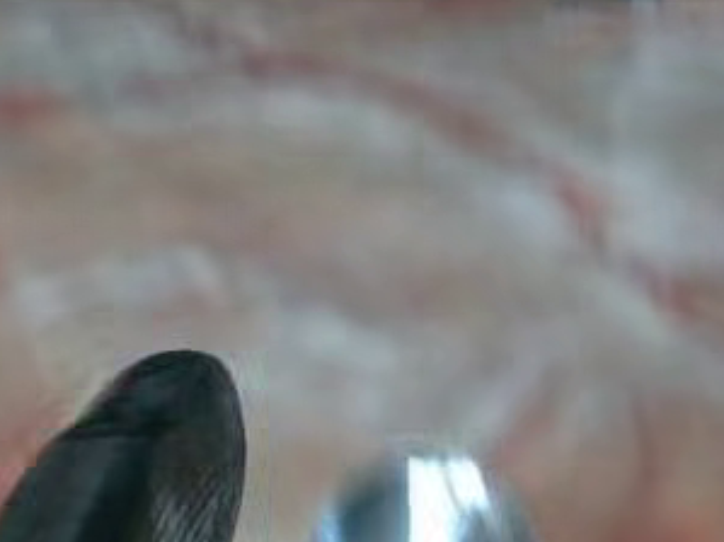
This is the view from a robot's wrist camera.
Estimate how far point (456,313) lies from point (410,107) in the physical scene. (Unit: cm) roughly 16.7 cm
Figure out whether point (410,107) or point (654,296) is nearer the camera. Point (654,296) sits closer.
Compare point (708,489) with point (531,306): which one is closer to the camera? Point (708,489), it seems.
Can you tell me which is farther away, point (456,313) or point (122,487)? It would be point (456,313).
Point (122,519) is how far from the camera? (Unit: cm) Maybe 6.9 cm.
